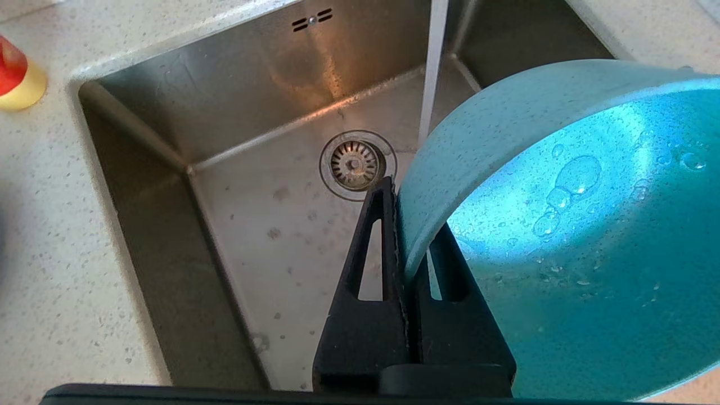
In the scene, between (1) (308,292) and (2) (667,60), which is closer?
(2) (667,60)

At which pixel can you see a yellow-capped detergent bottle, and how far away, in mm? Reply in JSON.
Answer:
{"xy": [17, 79], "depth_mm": 324}

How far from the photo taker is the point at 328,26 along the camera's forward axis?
45.5 cm

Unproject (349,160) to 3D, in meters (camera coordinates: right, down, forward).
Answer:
(-0.022, -0.075, 0.584)

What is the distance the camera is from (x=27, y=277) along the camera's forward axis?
0.284 m

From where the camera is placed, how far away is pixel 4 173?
317 millimetres

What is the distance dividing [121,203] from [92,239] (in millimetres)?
49

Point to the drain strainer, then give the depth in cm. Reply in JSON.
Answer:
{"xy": [354, 165], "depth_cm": 58.2}

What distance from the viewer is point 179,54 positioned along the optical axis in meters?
0.387

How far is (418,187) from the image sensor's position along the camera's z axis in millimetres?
99

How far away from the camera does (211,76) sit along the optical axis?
0.434m

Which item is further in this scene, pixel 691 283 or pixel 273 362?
pixel 273 362

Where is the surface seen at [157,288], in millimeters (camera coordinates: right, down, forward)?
(-184, 72, 326)

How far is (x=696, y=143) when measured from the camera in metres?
0.119

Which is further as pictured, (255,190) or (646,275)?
(255,190)

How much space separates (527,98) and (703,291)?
101 millimetres

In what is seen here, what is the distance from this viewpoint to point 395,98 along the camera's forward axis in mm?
619

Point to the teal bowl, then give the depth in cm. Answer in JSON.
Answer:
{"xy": [562, 225], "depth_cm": 15.4}

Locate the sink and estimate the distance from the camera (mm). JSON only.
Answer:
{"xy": [270, 225], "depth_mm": 542}

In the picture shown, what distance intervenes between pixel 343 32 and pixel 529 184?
1.321 feet

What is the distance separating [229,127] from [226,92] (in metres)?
0.068
